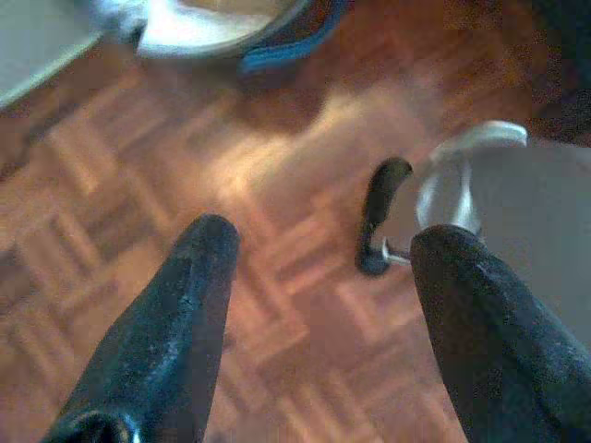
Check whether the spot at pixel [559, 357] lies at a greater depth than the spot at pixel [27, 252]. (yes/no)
no
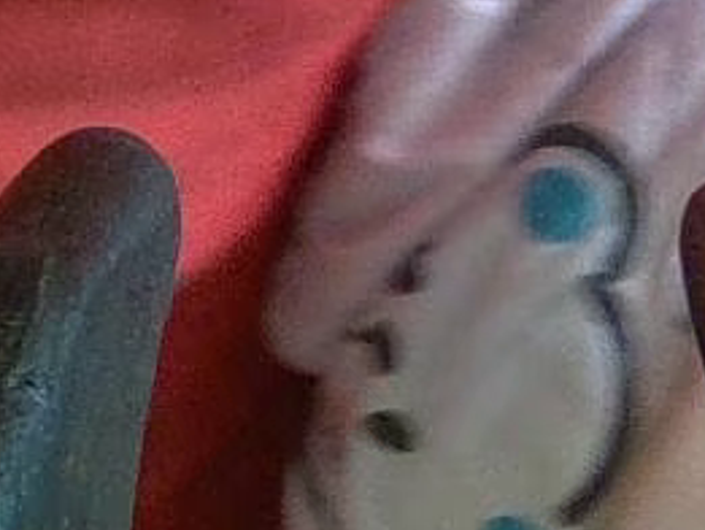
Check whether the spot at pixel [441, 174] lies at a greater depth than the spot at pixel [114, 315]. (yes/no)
yes
